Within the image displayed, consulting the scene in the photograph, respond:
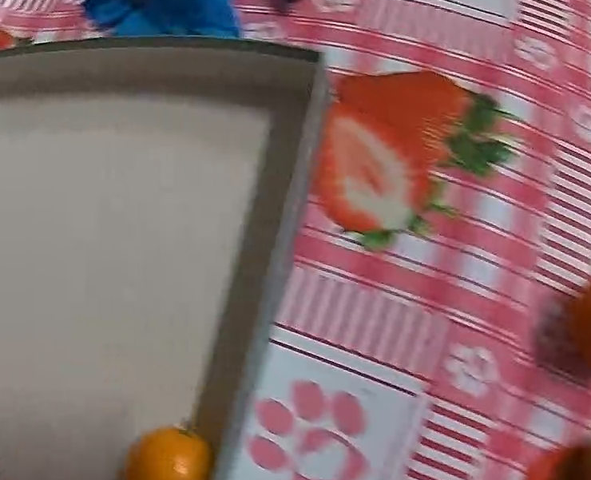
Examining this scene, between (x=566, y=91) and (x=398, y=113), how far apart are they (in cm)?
8.5

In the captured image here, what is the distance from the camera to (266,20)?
0.233 metres

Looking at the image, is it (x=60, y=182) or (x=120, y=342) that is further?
(x=60, y=182)

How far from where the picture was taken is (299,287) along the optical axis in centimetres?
19.4

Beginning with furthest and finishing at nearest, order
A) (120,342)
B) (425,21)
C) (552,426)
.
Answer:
(425,21), (120,342), (552,426)

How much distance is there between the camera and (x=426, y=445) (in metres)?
0.170

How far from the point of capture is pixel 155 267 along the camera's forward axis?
202 mm

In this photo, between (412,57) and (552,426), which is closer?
(552,426)

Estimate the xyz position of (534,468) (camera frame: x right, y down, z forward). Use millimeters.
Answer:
(97, 79, 161)

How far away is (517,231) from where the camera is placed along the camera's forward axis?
0.187 m

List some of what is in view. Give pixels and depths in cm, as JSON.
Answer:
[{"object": "checked tablecloth", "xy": [472, 148], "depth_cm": 19.9}]

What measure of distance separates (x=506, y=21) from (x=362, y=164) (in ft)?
0.371

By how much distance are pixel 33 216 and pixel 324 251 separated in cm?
14.2

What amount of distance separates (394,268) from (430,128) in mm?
64

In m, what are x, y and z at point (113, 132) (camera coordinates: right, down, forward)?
(-0.084, -0.055, 0.224)

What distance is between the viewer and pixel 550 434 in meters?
0.164

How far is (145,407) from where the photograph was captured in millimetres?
186

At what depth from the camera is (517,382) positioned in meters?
0.171
